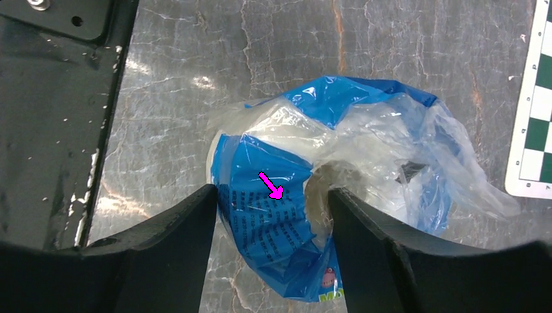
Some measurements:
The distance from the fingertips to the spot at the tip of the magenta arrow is 0.026 m.
